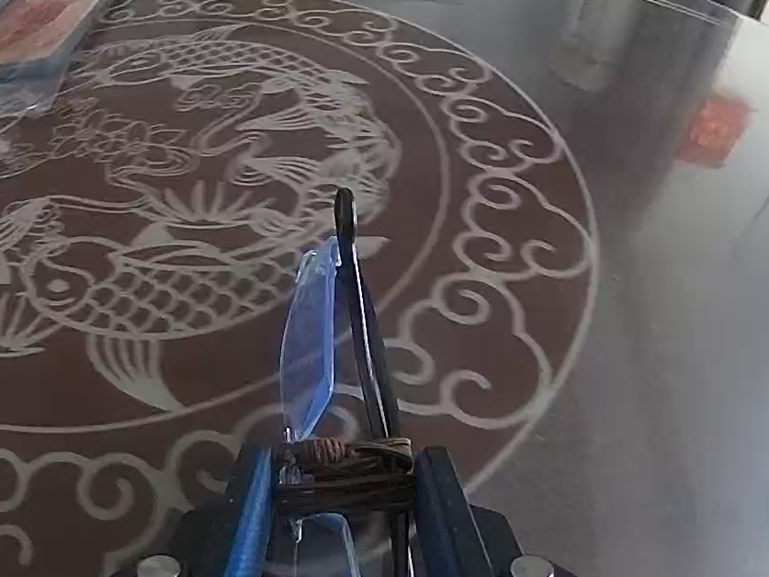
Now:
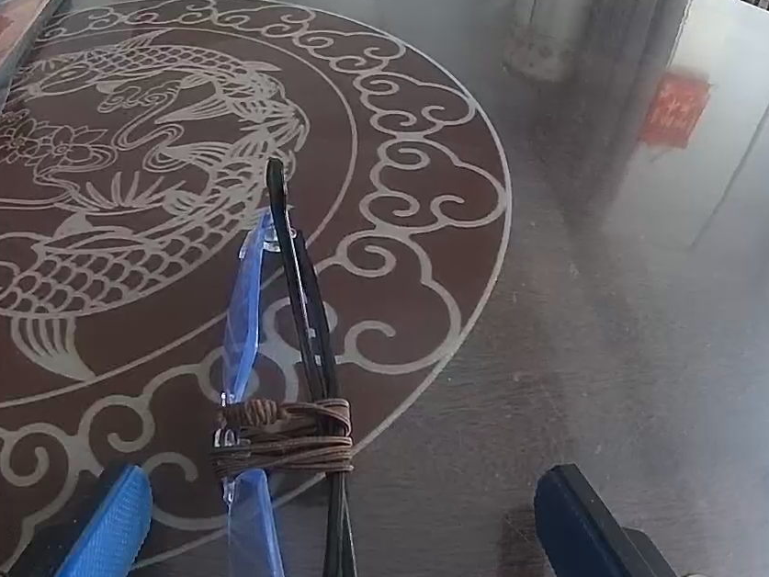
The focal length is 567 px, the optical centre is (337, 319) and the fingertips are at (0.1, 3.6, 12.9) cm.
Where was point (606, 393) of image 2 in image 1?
[672, 453]
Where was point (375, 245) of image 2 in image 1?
[469, 290]
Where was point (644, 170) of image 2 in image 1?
[685, 202]
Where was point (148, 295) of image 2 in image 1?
[238, 323]
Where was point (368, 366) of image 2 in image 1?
[464, 418]
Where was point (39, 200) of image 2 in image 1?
[113, 203]
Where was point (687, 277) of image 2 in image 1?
[729, 326]
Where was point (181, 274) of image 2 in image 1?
[273, 303]
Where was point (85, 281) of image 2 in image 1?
[169, 301]
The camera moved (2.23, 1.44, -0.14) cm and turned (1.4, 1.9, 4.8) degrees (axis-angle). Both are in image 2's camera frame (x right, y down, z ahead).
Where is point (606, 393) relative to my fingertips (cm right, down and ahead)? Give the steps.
Match in image 1: (672, 453)
Lens distortion: too large to triangulate
Depth: about 14.1 cm
Right of the camera: about 7.3 cm
Down from the camera: about 2.0 cm
From the fingertips = (right, down, depth) - fingertips = (7.3, 2.0, 14.1) - (0.1, 3.6, 12.9) = (7.2, -1.6, 1.2) cm
Between the fingers? no
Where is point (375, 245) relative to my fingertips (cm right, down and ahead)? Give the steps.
Match in image 1: (469, 290)
Lens distortion: small
With the camera's turn undone = (469, 290) rotated by (-1.4, -1.9, -4.8) degrees = (447, 294)
Parallax in x = 447 - 375 = 72 px
Pixels from centre = 447 - 337 = 110 px
Depth = (focal length * move right - pixels from centre * move ahead) / parallax = (567 * 2.23 - 110 * (-0.14)) / 72 = (1264.41 - (-15.4)) / 72 = 1279.81 / 72 = 17.8 cm
Right of the camera = (x - centre x) * depth / focal length = (375 - 337) * 17.8 / 567 = 1.2 cm
Down from the camera = (y - centre y) * depth / focal length = (245 - 319) * 17.8 / 567 = -2.3 cm
From the fingertips = (right, down, depth) - fingertips = (1.2, -2.3, 17.8) - (0.1, 3.6, 12.9) = (1.1, -5.9, 4.9) cm
Between the fingers? no
